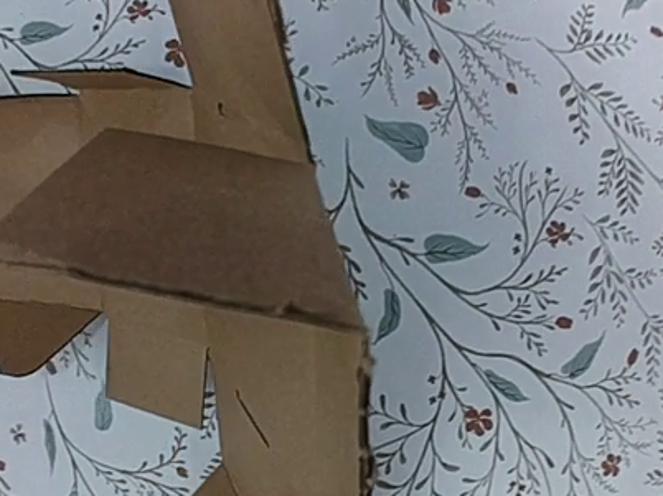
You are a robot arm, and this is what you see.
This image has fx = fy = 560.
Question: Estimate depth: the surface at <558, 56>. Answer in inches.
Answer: 11.1 in

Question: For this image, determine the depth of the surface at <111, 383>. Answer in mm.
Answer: 263 mm

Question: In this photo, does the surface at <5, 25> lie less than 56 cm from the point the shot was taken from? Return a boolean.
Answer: True

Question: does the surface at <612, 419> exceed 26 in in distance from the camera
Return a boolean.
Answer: False

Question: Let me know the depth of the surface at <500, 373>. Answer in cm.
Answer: 27.5 cm

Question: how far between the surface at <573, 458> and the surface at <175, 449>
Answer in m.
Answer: 0.212 m

